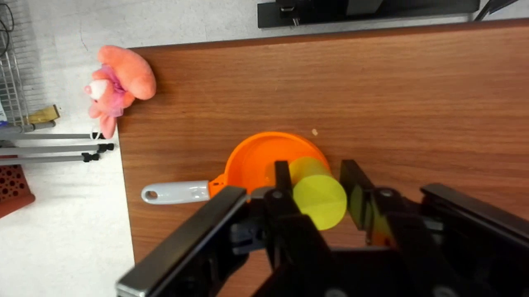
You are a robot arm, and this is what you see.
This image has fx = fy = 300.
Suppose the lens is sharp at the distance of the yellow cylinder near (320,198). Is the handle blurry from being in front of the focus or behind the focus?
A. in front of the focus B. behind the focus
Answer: B
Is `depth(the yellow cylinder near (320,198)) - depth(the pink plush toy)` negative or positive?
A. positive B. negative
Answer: B
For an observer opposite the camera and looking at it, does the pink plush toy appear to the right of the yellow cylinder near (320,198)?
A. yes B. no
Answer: A
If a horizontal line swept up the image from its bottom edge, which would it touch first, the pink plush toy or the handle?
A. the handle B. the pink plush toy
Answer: A
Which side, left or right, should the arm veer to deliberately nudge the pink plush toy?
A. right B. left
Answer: B
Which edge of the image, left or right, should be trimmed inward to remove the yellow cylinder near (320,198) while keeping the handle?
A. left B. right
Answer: B
